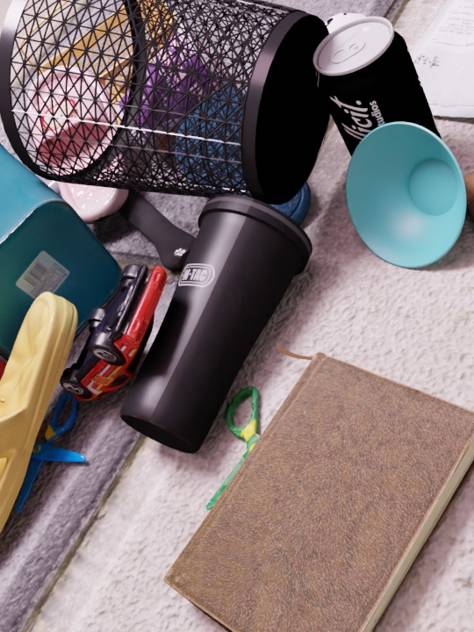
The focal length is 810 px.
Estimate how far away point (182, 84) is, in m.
0.885
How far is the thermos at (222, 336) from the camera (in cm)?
69.4
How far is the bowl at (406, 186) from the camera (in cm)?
68.2
